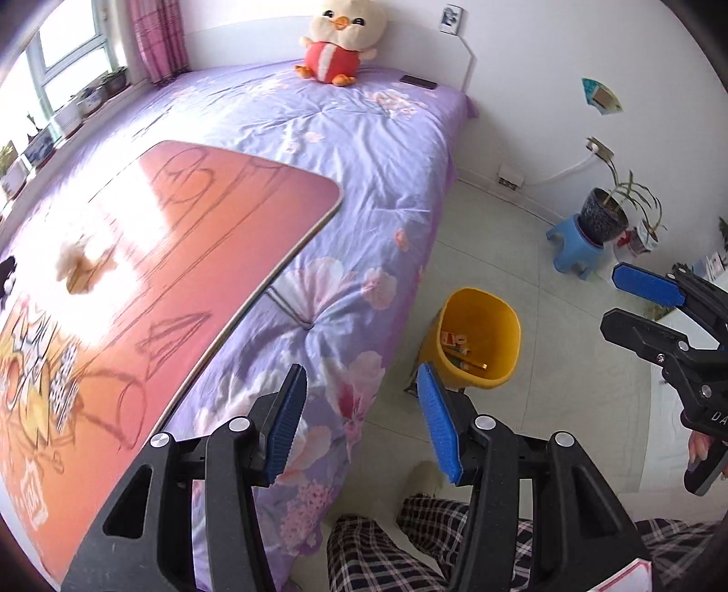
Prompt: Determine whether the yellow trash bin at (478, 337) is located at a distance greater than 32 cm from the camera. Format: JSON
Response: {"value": true}

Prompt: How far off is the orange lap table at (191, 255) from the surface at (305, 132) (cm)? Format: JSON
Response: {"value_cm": 69.8}

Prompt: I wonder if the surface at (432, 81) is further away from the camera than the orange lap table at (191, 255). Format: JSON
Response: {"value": true}

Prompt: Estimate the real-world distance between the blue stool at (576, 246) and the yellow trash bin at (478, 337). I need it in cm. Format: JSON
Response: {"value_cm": 84.4}

